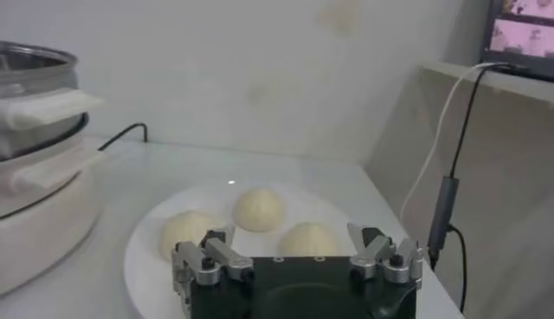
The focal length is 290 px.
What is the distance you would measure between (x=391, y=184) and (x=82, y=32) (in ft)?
2.59

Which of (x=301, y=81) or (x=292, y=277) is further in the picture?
(x=301, y=81)

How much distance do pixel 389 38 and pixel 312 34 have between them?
0.17 meters

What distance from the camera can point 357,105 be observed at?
0.66m

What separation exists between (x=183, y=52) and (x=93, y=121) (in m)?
0.26

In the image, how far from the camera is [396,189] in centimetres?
75.7

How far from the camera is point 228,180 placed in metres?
0.57

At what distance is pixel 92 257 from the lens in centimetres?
35.9

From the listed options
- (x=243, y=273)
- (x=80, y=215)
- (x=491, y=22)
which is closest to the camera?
(x=243, y=273)

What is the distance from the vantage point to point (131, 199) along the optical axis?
1.570 feet

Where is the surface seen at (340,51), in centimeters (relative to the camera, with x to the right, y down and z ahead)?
(13.2, -24.4, 61.4)

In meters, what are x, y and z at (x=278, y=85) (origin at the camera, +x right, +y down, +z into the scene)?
(-0.002, -0.176, 0.632)

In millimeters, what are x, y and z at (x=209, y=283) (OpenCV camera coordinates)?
(-35, 59, 142)

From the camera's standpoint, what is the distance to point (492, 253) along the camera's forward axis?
0.86m

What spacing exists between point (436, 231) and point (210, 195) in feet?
1.22

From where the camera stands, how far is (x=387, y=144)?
2.320 feet

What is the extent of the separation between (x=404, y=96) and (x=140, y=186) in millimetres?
598

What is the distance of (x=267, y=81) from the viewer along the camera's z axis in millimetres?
626

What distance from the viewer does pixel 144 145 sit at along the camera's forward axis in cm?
66.4

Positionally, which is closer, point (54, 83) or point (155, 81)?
point (54, 83)

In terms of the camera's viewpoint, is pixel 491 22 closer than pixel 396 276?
No

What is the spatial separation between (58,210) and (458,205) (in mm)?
894

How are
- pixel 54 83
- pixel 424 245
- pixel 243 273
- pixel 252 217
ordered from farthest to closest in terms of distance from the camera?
pixel 424 245
pixel 252 217
pixel 54 83
pixel 243 273
